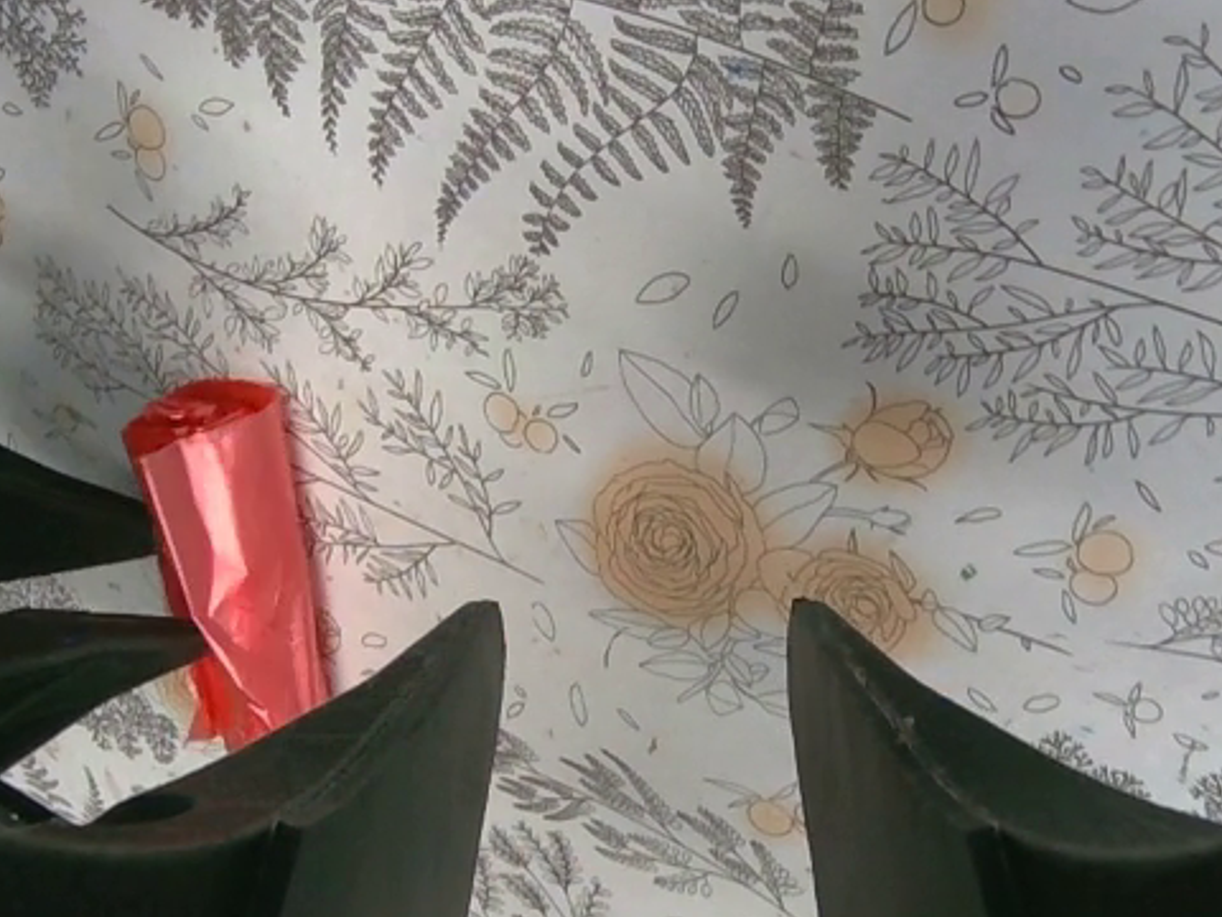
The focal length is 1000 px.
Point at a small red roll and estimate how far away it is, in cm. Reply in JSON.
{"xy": [207, 447], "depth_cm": 23.2}
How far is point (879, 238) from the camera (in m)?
0.18
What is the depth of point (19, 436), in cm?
28.9
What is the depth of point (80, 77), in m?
0.23
